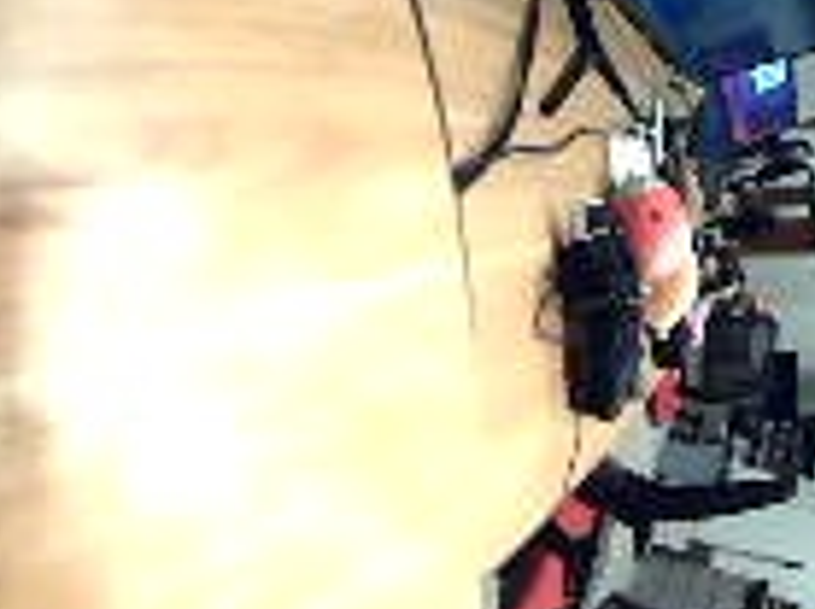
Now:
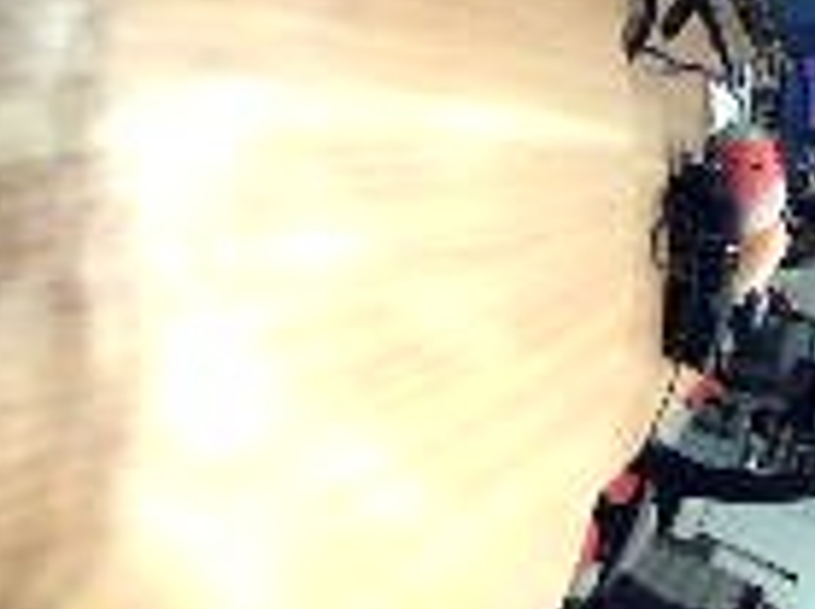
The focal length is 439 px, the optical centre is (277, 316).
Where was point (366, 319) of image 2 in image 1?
[193, 479]
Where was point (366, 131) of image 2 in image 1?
[176, 362]
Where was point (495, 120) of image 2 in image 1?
[290, 317]
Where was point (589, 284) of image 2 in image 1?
[415, 404]
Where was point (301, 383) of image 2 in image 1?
[152, 523]
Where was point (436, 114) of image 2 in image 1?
[234, 332]
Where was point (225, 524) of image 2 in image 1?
[117, 608]
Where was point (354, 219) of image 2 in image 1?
[174, 420]
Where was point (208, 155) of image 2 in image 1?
[71, 404]
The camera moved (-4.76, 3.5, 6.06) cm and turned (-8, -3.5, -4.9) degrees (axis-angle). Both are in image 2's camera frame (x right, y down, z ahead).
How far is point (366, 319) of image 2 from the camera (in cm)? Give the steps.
In image 1: (193, 479)
Lens distortion: small
With the camera's turn undone = (193, 479) rotated by (8, 3.5, 4.9) degrees = (213, 405)
Shift in x = 213 - 366 = -153 px
Pixels from centre = 213 - 277 = -64 px
Depth = (focal length · move right - pixels from centre · move ahead) / shift = (439 · (-4.76) - (-64) · 6.06) / (-153) = (-2089.64 - (-387.84)) / (-153) = -1701.8 / (-153) = 11.1 cm
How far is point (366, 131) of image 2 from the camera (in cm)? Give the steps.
In image 1: (176, 362)
Lens distortion: too large to triangulate
Depth by eye ≈ 9.6 cm
